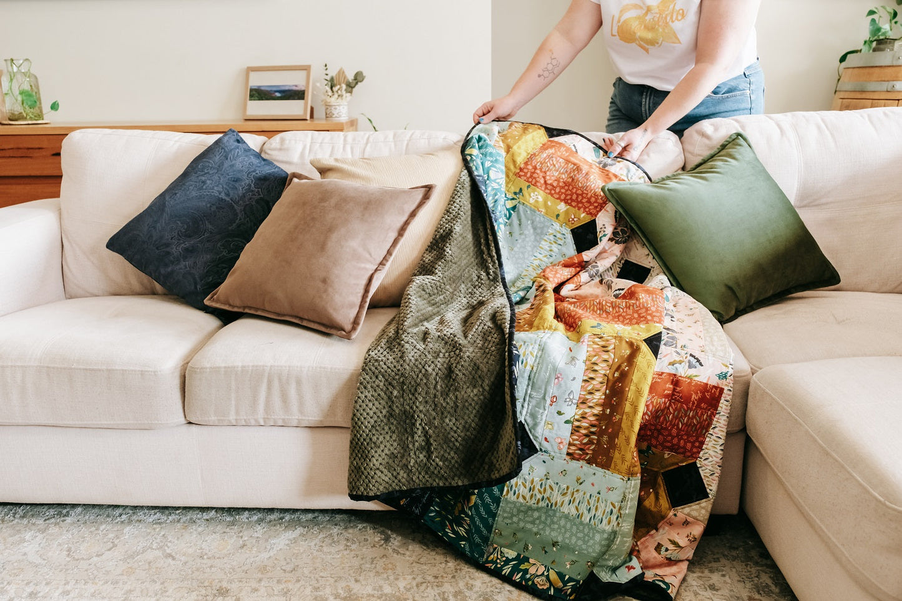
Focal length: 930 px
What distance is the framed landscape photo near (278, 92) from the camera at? Its depth is about 3.78 m.
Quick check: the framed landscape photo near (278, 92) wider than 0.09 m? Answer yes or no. yes
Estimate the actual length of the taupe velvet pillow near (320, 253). around 0.57 m
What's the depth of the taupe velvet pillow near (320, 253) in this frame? Approximately 2.10 m.
